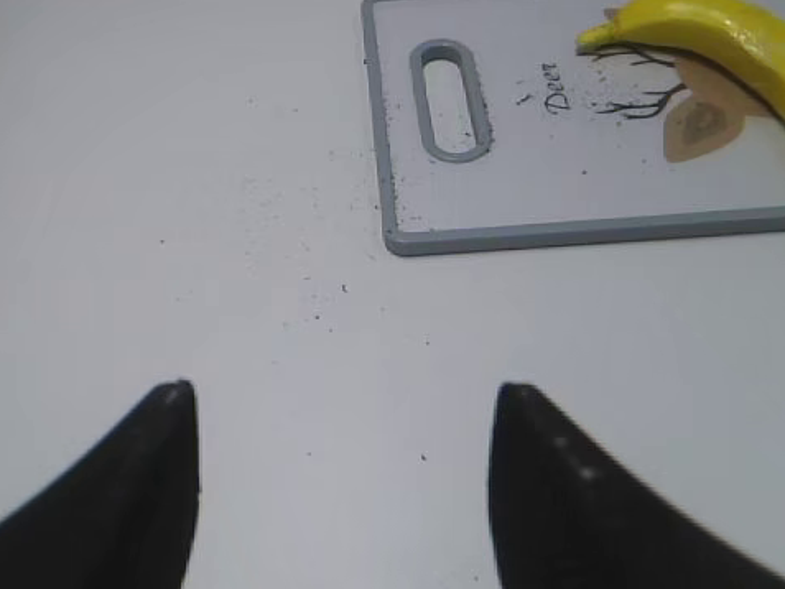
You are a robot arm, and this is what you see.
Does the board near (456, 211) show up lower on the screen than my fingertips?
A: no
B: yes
A
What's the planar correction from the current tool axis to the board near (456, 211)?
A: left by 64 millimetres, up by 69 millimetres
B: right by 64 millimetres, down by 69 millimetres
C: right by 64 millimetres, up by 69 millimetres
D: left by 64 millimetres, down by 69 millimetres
B
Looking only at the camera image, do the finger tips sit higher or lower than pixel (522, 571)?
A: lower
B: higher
B
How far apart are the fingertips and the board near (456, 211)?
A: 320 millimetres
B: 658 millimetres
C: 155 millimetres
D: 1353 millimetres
A
